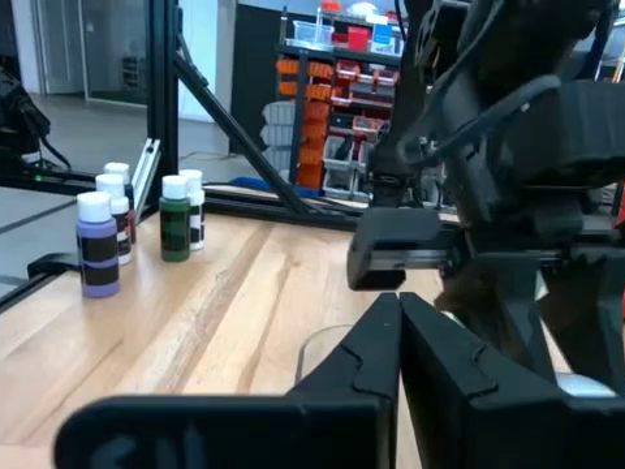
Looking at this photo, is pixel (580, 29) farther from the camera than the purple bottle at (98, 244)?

no

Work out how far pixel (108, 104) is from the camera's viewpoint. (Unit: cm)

around 481.9 centimeters

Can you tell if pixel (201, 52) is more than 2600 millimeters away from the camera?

yes

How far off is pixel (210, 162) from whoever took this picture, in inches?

around 144.2 inches

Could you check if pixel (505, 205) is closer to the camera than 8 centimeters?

no

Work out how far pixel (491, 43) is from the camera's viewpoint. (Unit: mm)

around 192 millimeters

